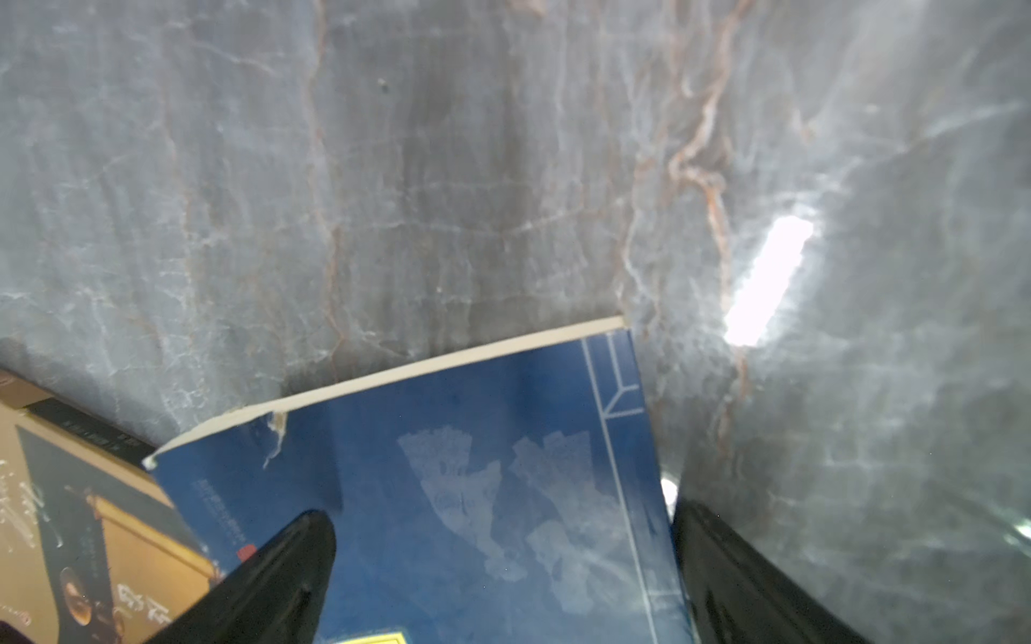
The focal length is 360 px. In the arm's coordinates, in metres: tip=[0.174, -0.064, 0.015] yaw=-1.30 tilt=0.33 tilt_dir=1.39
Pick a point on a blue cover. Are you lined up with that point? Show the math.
Blue cover: pixel (481, 473)
Going straight down, the gripper lands at: (501, 519)
Error right in the image ≈ -0.006 m
Error up in the image ≈ 0.013 m
Image right, in the arm's axes = (cos(yaw), sin(yaw)) = (cos(-1.30), sin(-1.30)) = (0.267, -0.964)
Image up, in the arm's axes = (-sin(yaw), cos(yaw)) = (0.964, 0.267)
Move = error right * image right + error up * image up = -0.006 * (0.267, -0.964) + 0.013 * (0.964, 0.267) = (0.011, 0.009) m
Target = tip + move = (0.174, -0.064) + (0.011, 0.009) = (0.185, -0.055) m
Distance to move = sqrt(0.011^2 + 0.009^2) = 0.014 m
Lined up (within 0.02 m)? 0.014 < 0.02, so yes
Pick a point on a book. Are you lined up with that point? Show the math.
Book: pixel (105, 571)
Going straight down, the gripper lands at: (501, 519)
Error right in the image ≈ -0.190 m
Error up in the image ≈ -0.079 m
Image right, in the arm's axes = (cos(yaw), sin(yaw)) = (cos(-1.30), sin(-1.30)) = (0.267, -0.964)
Image up, in the arm's axes = (-sin(yaw), cos(yaw)) = (0.964, 0.267)
Move = error right * image right + error up * image up = -0.190 * (0.267, -0.964) + (-0.079) * (0.964, 0.267) = (-0.127, 0.162) m
Target = tip + move = (0.174, -0.064) + (-0.127, 0.162) = (0.047, 0.098) m
Distance to move = sqrt((-0.127)^2 + 0.162^2) = 0.206 m
Lined up (within 0.02 m)? 0.206 >= 0.02, so no
